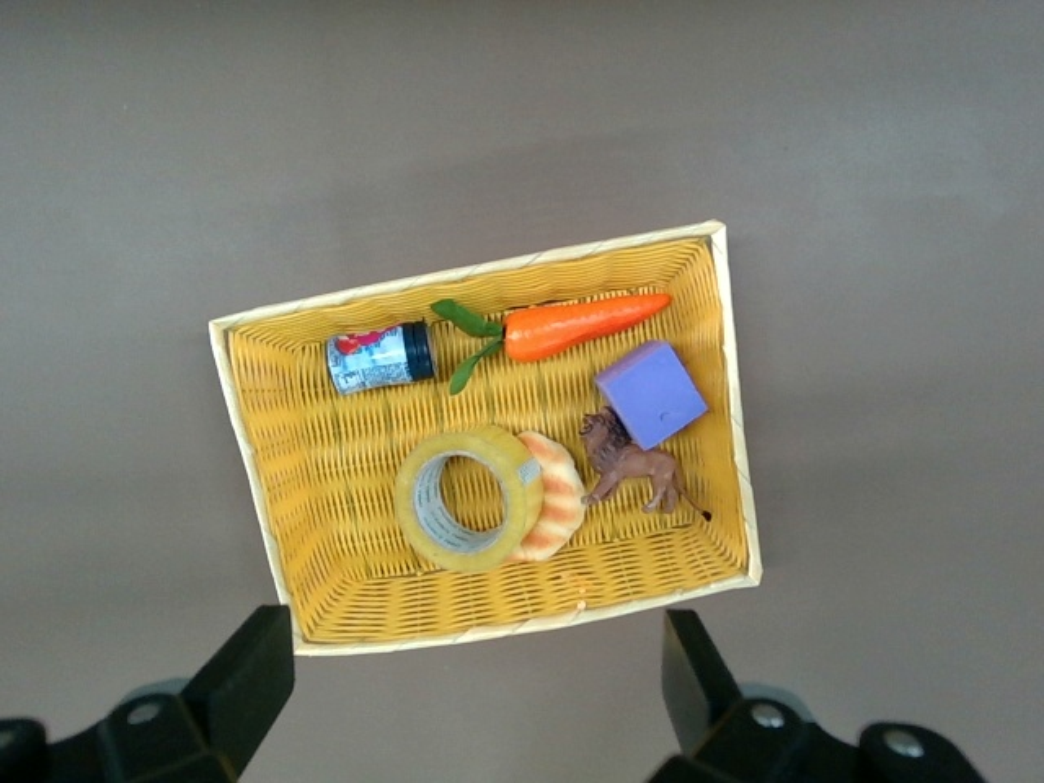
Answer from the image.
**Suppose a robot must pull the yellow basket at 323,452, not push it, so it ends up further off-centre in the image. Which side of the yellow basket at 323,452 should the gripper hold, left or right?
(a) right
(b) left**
b

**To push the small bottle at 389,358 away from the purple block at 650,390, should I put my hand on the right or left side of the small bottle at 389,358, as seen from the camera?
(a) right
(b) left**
a

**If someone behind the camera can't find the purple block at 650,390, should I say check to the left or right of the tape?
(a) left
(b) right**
b

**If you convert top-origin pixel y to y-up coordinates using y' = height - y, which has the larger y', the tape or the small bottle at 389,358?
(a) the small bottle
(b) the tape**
a

